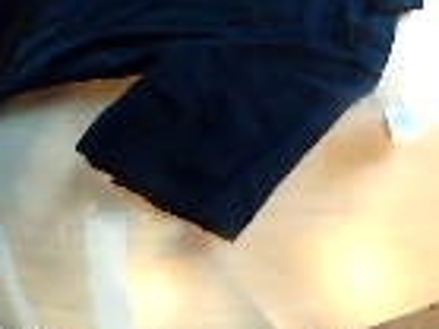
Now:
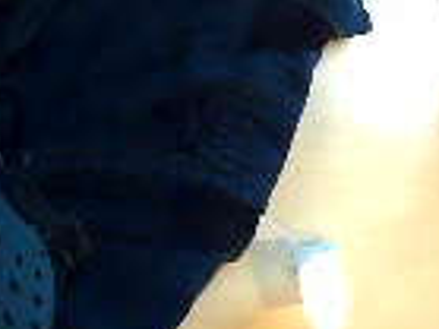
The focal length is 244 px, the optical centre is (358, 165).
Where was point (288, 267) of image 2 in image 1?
[385, 132]
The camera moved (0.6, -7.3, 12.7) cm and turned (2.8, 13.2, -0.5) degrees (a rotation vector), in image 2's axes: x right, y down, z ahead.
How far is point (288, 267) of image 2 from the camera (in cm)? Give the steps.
In image 1: (385, 132)
Lens distortion: too large to triangulate
Depth by eye ≈ 11.6 cm
